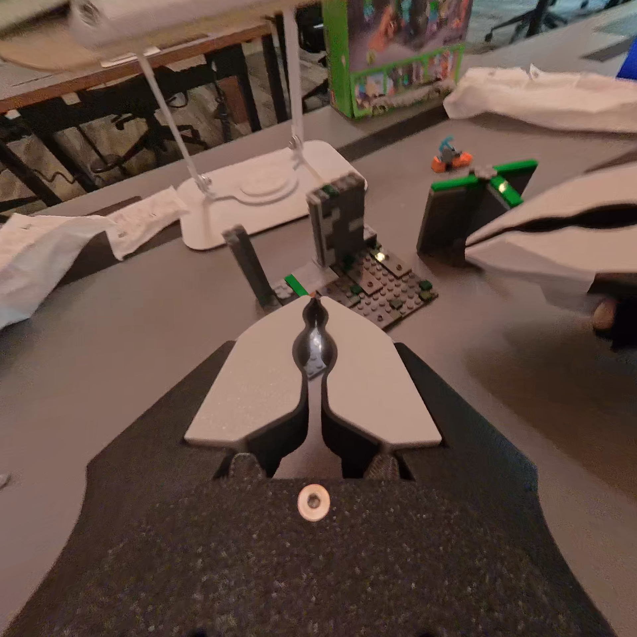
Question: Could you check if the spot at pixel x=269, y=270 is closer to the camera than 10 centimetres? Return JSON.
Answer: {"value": false}

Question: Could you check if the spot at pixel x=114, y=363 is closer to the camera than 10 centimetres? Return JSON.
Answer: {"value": false}

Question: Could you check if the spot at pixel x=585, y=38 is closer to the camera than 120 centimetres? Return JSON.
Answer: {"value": true}

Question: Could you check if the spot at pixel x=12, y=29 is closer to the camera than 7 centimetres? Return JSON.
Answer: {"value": false}

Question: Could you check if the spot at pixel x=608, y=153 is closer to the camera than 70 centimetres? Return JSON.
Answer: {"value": true}

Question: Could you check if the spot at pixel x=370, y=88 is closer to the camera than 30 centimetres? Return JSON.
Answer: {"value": false}

